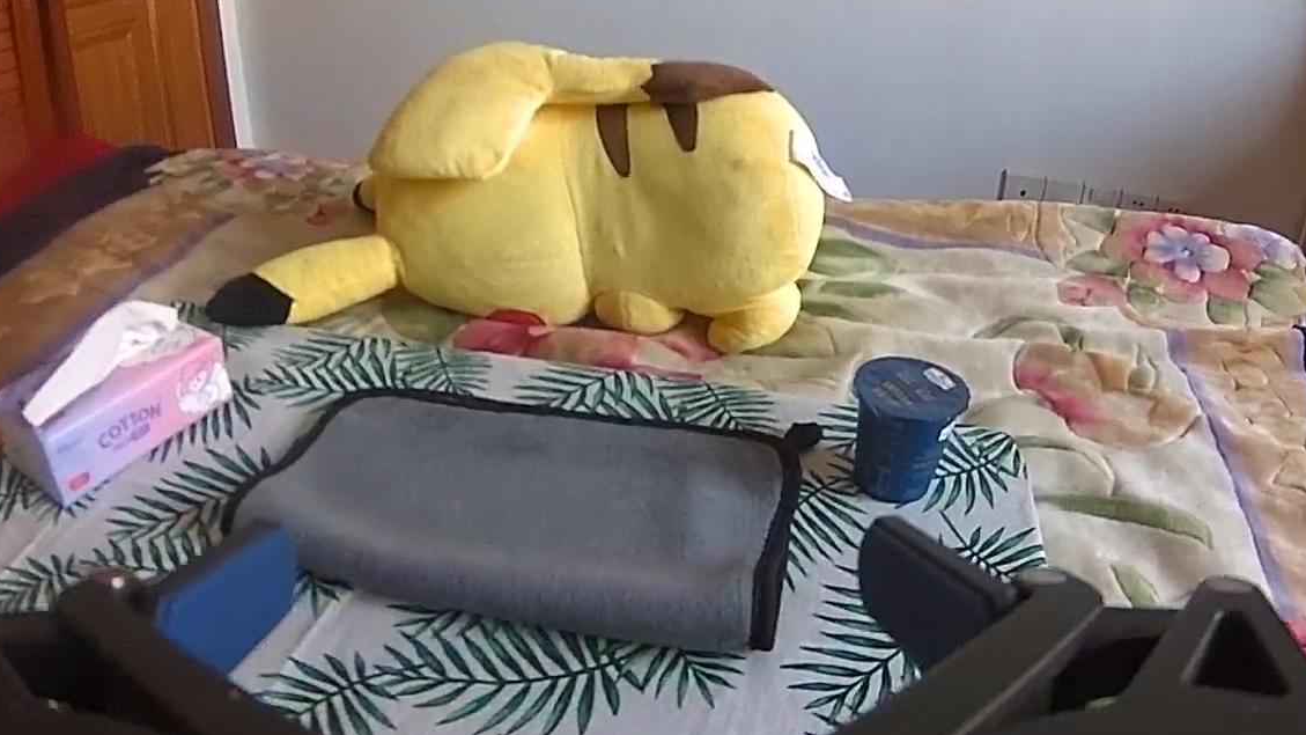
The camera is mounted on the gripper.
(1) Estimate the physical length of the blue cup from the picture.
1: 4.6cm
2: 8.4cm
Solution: 2: 8.4cm
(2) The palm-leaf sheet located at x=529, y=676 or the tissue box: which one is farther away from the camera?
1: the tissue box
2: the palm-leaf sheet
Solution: 1: the tissue box
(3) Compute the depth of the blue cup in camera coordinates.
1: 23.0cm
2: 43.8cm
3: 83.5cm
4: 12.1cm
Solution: 2: 43.8cm
